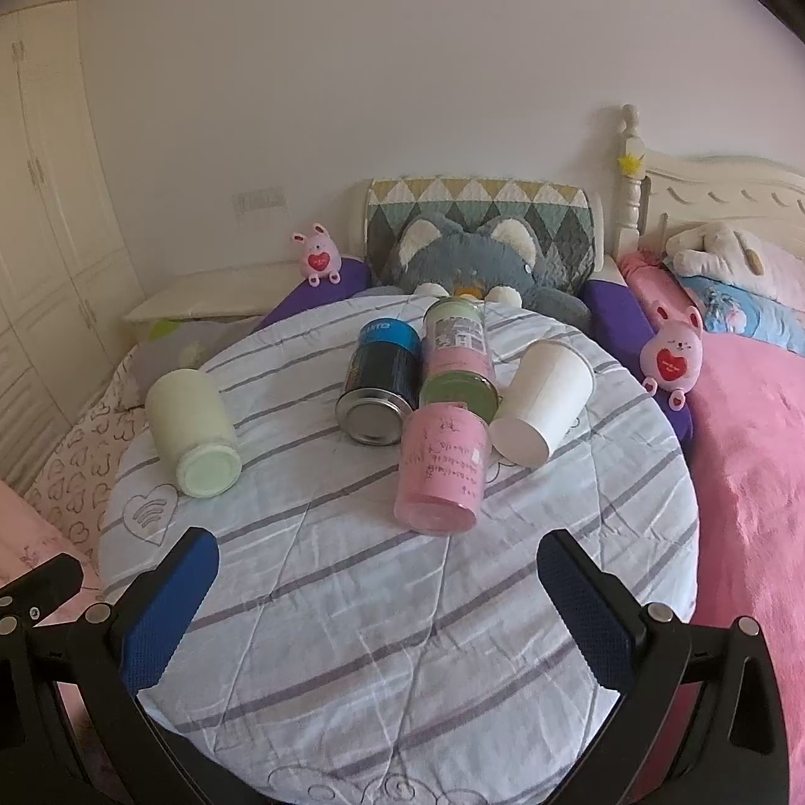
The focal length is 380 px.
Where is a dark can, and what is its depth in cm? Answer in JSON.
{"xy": [377, 398], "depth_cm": 29.3}
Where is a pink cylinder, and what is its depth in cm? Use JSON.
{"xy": [446, 443], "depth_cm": 23.7}
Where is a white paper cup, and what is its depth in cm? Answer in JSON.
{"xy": [549, 392], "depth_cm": 26.3}
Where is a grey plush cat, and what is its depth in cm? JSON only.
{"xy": [498, 261], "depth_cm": 84.9}
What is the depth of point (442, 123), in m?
0.90
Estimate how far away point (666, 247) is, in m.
0.80
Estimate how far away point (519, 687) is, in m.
0.17
